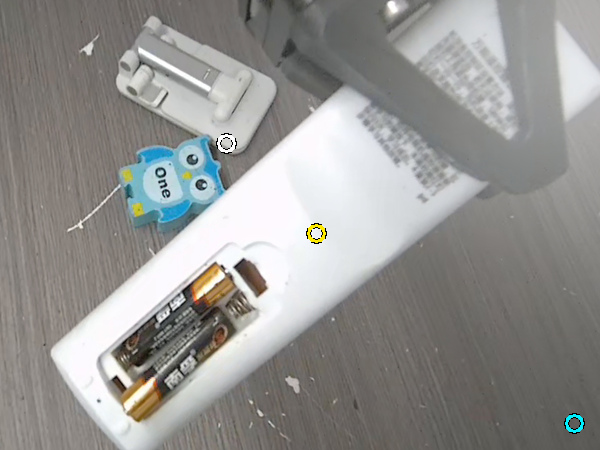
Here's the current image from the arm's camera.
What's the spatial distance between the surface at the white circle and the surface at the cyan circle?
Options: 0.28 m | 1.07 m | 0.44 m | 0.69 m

0.28 m

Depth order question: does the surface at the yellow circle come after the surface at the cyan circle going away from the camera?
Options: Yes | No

No

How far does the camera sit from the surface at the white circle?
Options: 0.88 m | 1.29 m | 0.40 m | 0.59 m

0.40 m

